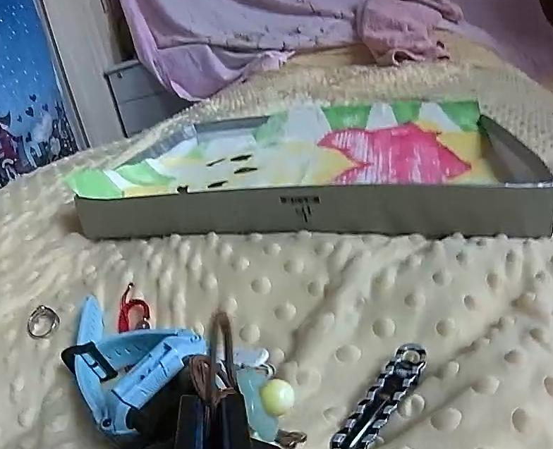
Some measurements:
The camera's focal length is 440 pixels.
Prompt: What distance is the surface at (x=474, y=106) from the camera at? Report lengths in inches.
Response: 17.1

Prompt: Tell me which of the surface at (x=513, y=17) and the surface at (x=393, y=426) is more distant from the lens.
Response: surface at (x=513, y=17)

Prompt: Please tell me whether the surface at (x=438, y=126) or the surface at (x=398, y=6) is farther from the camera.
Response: surface at (x=398, y=6)

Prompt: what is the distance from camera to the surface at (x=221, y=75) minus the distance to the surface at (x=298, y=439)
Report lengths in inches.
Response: 49.6

